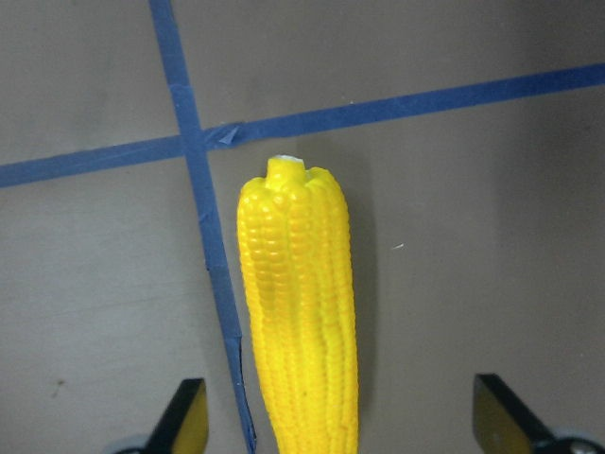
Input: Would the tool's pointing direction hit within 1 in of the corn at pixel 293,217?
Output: No
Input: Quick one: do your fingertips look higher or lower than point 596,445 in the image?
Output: Higher
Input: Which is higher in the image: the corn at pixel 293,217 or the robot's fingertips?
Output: The corn at pixel 293,217
